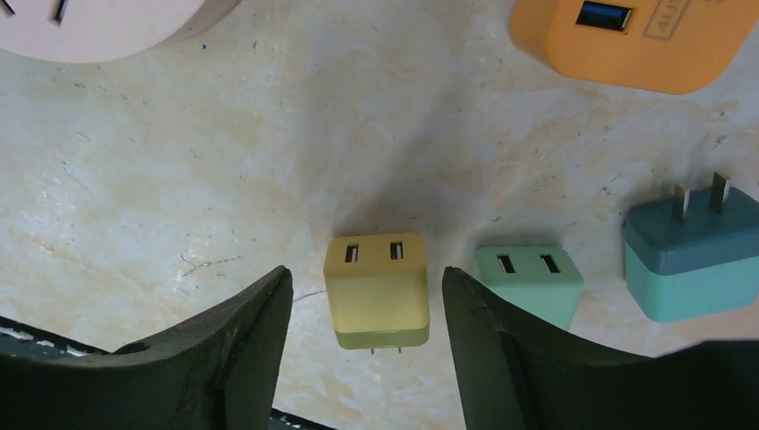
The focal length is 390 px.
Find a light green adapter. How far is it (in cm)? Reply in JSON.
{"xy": [530, 281], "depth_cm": 15.0}
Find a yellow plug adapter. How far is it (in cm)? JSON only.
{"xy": [376, 288], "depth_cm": 14.9}
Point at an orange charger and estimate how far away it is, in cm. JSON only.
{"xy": [636, 36], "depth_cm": 9.3}
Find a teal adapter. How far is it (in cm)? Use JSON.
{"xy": [694, 256], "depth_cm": 13.7}
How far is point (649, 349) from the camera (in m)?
0.209
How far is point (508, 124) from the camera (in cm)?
13.8
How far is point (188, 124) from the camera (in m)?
0.140
